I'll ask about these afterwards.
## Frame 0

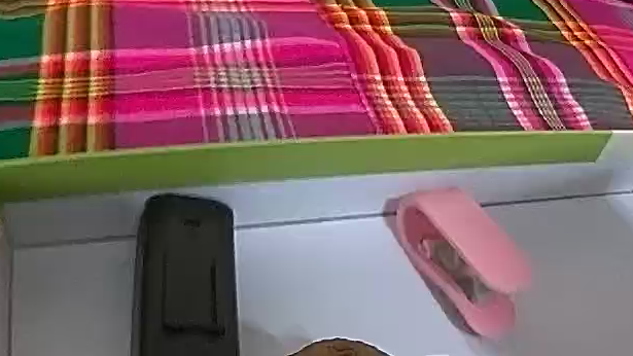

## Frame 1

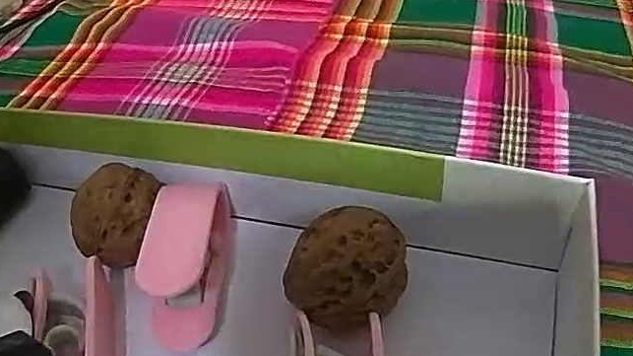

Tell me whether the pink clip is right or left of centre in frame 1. left
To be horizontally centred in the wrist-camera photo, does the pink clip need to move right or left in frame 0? left
